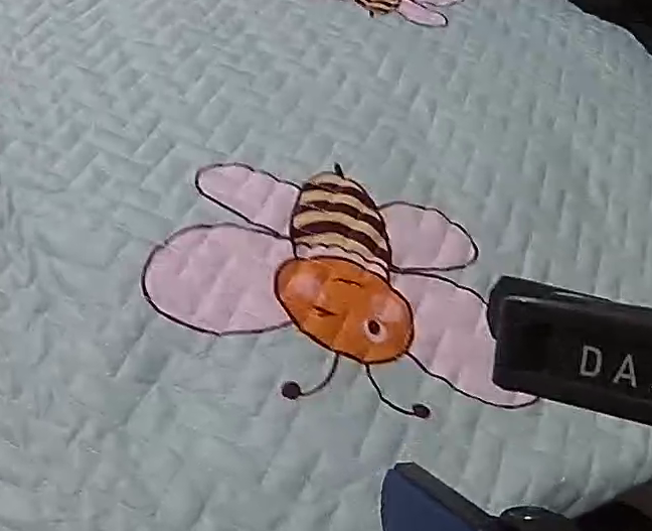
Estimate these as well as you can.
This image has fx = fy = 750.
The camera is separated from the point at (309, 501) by 11.7in.
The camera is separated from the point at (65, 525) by 10.7in.
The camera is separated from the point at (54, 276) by 14.0in.
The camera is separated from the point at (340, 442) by 12.5in.
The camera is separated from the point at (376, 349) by 13.9in.
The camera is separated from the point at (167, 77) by 18.9in.
